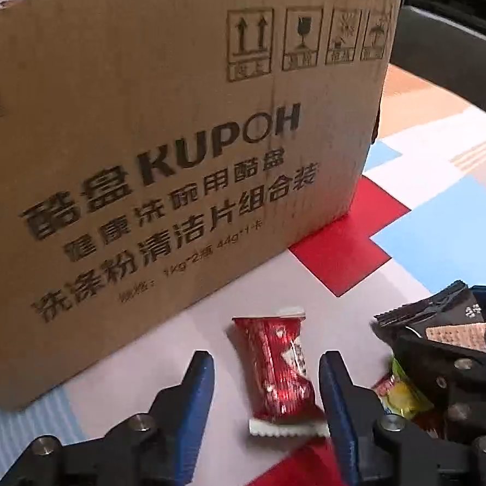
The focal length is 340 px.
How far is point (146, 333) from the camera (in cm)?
16.0
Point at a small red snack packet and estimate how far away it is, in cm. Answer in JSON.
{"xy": [284, 398], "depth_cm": 12.9}
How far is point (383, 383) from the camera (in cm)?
14.3
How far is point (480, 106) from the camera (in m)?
0.45
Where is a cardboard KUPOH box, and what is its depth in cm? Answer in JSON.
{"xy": [102, 149], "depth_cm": 8.0}
